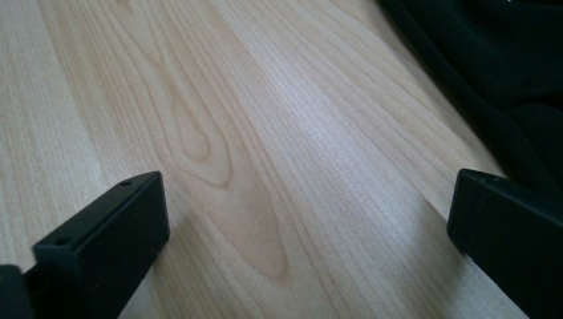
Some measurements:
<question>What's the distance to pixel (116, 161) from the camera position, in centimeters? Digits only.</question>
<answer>10.7</answer>
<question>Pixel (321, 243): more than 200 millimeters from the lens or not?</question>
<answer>no</answer>
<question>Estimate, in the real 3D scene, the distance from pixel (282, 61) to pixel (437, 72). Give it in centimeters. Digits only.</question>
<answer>6.8</answer>
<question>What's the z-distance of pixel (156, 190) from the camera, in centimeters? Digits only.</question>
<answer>7.4</answer>
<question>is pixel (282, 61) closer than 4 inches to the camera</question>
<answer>no</answer>
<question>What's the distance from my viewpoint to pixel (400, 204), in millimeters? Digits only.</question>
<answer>101</answer>
